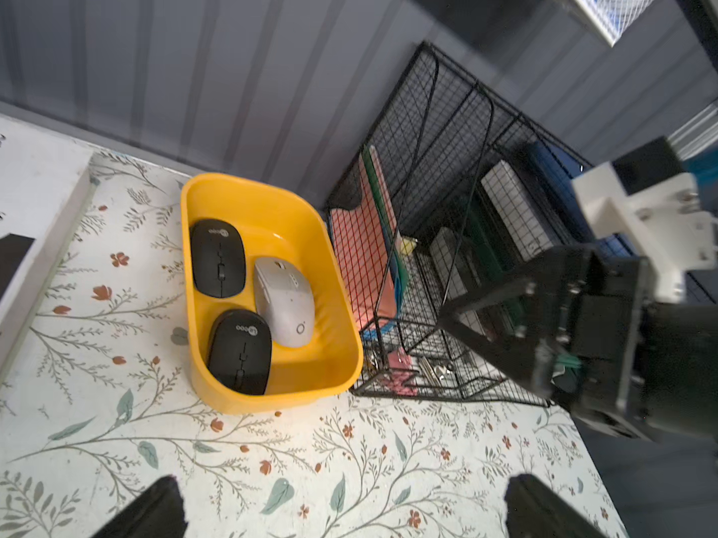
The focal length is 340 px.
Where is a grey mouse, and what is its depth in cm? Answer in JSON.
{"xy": [283, 299], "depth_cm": 35.5}
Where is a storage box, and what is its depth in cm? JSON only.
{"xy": [309, 367], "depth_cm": 37.1}
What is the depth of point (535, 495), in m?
0.08
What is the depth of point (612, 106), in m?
0.50
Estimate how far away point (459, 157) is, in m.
0.52
